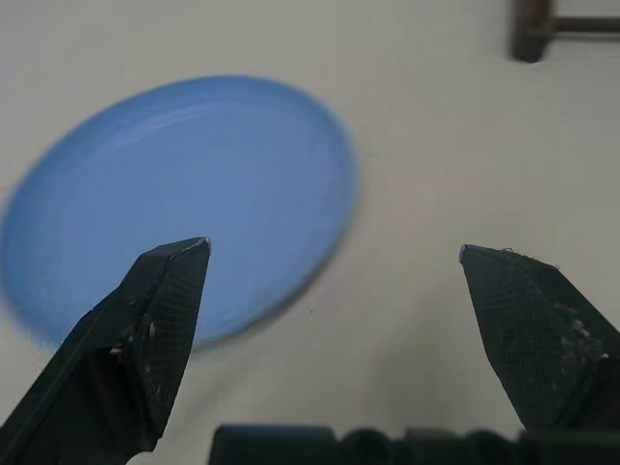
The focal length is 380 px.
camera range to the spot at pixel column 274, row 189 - 22.3 cm.
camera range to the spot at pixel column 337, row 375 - 15.8 cm.
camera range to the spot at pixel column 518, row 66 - 26.0 cm.
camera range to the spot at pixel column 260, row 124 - 25.3 cm.
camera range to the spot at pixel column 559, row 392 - 6.6 cm.
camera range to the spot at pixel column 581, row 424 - 6.4 cm.
